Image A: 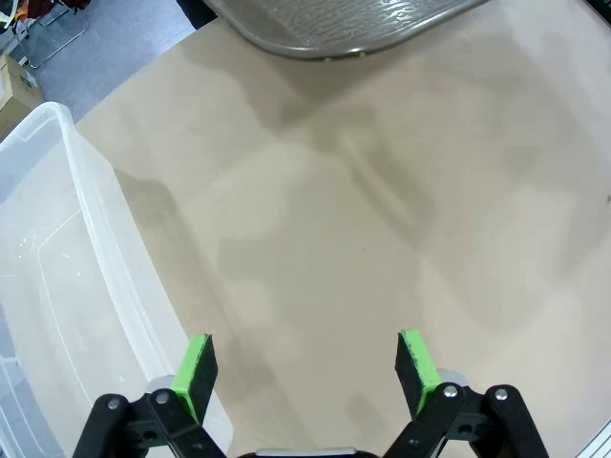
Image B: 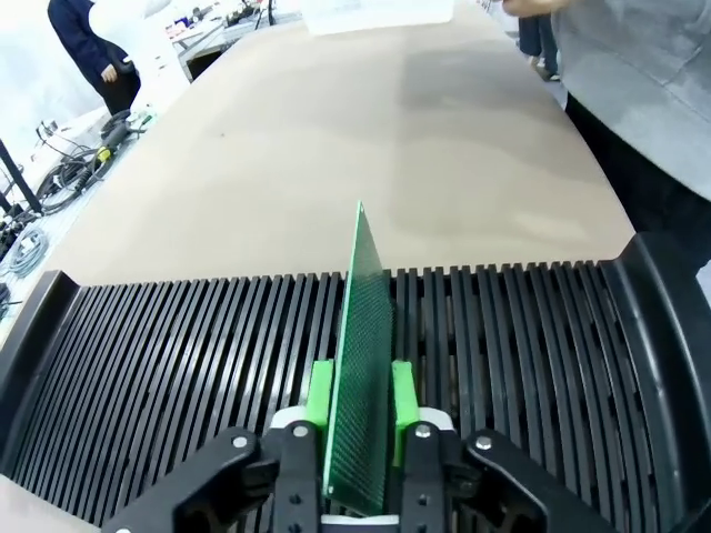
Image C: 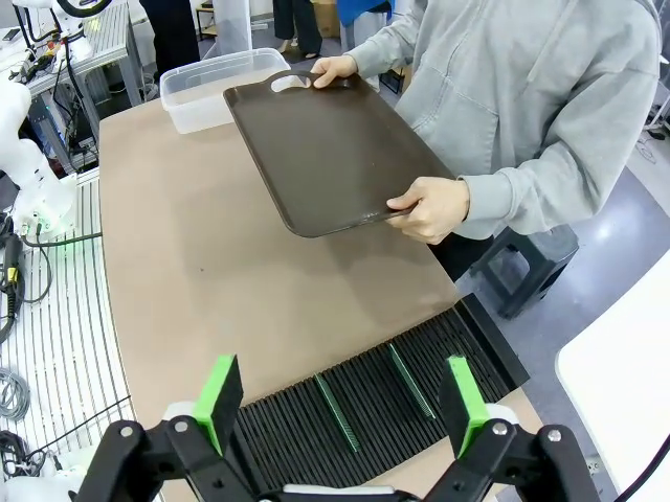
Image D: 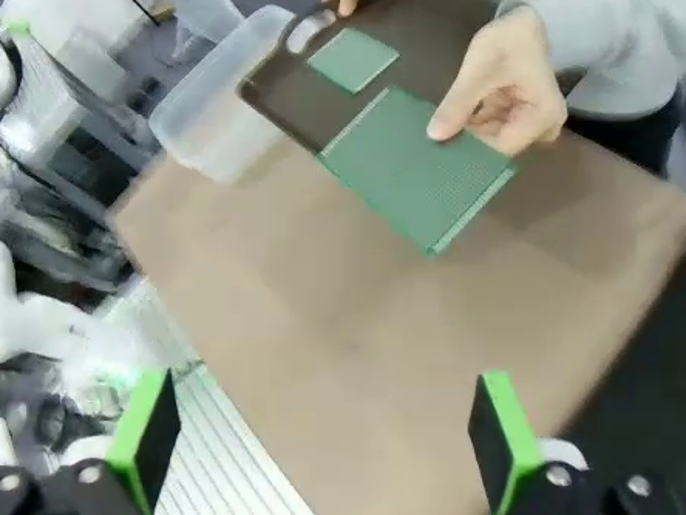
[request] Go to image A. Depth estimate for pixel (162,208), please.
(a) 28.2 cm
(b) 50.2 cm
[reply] a
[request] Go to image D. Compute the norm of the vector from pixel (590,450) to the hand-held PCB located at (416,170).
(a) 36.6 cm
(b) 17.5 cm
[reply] a
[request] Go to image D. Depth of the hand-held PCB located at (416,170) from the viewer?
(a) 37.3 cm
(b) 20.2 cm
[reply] a
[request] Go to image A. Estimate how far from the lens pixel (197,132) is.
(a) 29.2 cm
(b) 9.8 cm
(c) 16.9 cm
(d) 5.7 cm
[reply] a
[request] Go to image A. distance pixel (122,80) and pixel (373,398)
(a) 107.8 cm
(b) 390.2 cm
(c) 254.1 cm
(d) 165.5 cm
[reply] d
